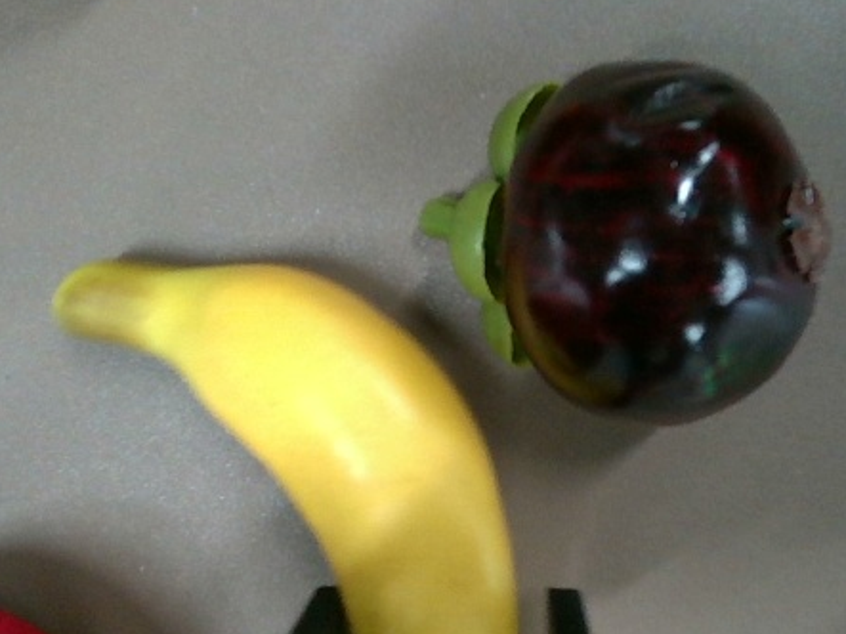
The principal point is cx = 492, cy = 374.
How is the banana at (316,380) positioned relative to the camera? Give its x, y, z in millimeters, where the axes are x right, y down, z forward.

(-33, 1, 139)

